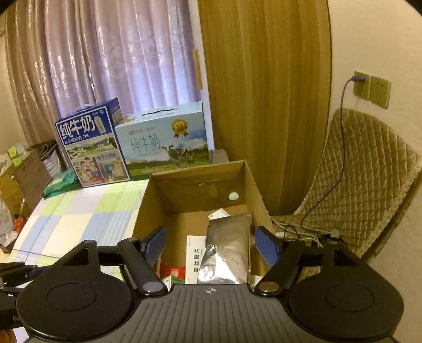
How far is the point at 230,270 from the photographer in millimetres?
292

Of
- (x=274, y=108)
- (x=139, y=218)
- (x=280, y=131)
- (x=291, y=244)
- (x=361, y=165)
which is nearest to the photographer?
(x=291, y=244)

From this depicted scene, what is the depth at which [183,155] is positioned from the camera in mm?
608

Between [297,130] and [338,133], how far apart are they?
7.33 inches

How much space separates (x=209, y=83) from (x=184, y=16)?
931mm

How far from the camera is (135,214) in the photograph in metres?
0.521

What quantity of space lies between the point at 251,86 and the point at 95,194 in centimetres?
67.1

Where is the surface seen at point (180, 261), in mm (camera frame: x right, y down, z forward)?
(-63, 165, 388)

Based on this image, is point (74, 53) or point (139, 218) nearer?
point (139, 218)

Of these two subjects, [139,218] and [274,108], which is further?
[274,108]

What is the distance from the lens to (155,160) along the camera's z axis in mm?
614

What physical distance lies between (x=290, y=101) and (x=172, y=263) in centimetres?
67.9

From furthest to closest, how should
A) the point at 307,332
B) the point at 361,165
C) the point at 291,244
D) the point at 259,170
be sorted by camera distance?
1. the point at 259,170
2. the point at 361,165
3. the point at 291,244
4. the point at 307,332

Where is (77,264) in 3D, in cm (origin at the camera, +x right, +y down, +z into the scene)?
(-5.7, 3.5, 6.5)

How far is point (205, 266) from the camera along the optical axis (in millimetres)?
310

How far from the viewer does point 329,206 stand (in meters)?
0.682

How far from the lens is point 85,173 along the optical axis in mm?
621

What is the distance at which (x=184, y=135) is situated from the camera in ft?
1.869

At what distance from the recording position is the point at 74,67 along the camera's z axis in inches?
42.81

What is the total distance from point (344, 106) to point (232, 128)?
45.6 cm

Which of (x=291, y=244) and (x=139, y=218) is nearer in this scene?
(x=291, y=244)

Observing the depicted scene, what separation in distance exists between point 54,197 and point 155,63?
1.132 metres

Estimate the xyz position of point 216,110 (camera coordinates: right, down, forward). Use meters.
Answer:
(0.024, -0.256, 0.676)
